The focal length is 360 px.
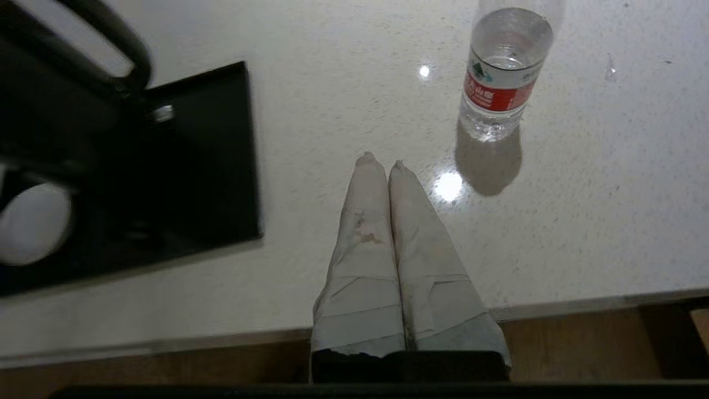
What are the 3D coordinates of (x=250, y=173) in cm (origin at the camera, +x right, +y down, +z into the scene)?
(-12.5, -3.4, 42.0)

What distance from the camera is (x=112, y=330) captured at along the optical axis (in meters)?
0.392

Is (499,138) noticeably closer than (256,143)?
Yes

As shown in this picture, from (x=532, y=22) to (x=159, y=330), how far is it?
1.463ft

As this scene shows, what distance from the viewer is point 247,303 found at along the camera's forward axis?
1.228 feet

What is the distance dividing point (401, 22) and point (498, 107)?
213 mm

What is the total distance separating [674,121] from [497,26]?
0.241 m

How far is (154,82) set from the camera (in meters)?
0.504

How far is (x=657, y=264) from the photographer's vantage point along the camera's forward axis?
31.7 centimetres

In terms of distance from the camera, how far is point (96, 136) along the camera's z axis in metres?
0.354

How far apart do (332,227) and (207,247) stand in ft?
0.466

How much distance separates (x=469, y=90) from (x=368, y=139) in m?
0.127

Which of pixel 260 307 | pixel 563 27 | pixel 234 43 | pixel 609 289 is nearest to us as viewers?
pixel 609 289

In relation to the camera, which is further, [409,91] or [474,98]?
[409,91]

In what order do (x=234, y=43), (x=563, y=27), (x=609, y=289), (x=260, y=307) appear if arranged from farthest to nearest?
(x=234, y=43), (x=563, y=27), (x=260, y=307), (x=609, y=289)

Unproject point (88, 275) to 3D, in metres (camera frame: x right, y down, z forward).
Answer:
(-0.313, 0.085, 0.413)

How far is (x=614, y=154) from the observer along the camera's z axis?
13.98 inches

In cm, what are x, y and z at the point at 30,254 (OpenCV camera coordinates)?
(-39.9, 6.4, 43.2)

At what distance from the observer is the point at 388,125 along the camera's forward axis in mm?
413

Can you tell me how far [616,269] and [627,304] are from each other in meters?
0.037

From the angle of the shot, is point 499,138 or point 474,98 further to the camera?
point 499,138

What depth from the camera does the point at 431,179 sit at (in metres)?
0.381

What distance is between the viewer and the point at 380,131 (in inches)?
16.23
